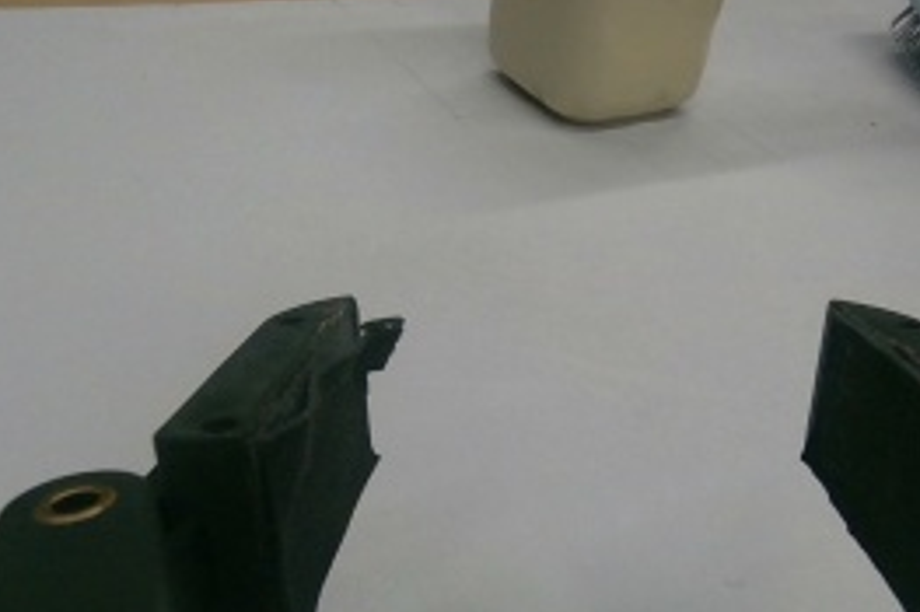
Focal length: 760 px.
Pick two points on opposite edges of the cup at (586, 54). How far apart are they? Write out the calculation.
Real size ~ 9.4 cm
Edge pixels: (491, 54), (704, 54)
Size in pixels = 704 - 491 = 213 px
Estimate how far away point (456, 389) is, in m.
0.202
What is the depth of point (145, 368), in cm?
19.2
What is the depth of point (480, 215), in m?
0.268
